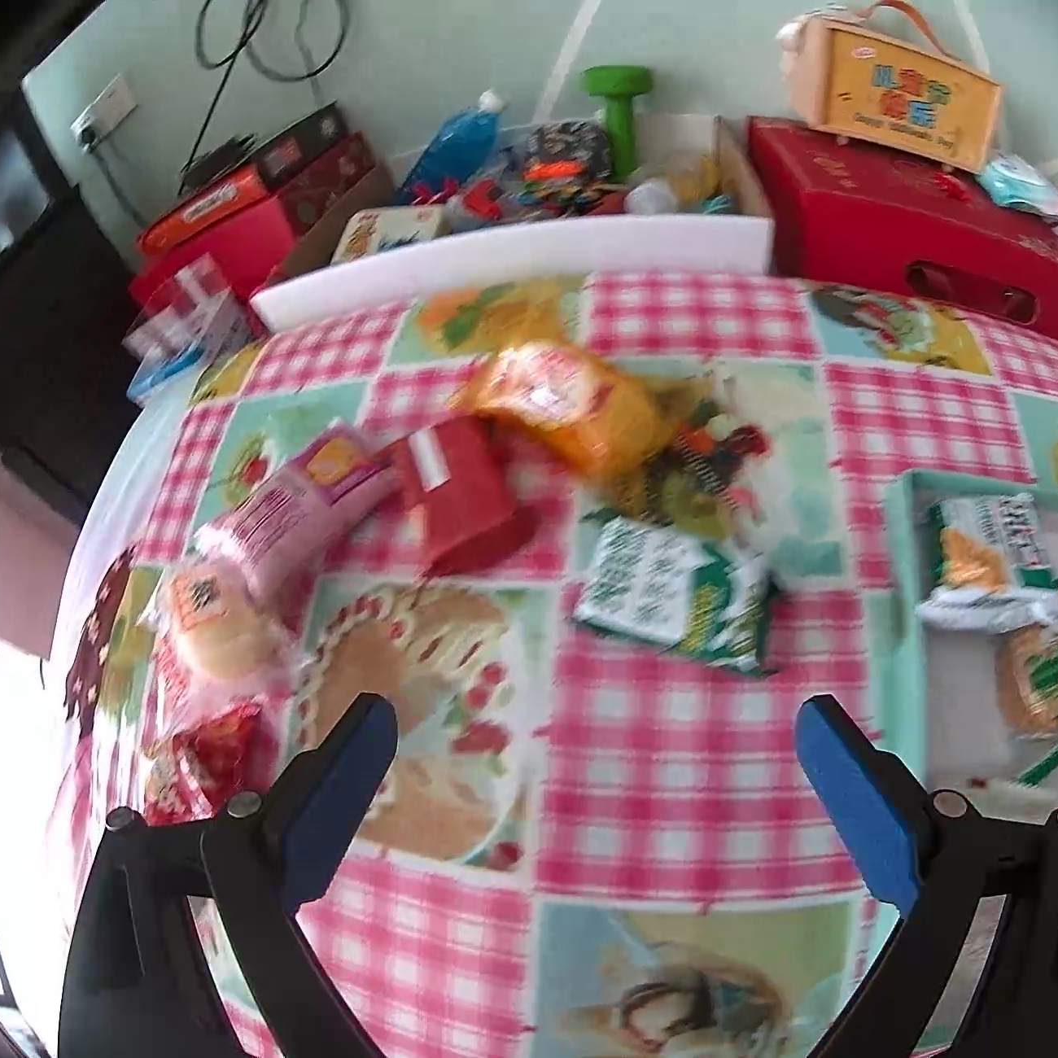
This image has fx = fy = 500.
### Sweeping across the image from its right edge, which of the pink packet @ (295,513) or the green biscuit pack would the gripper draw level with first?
the green biscuit pack

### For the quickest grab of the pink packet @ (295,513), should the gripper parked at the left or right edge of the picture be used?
left

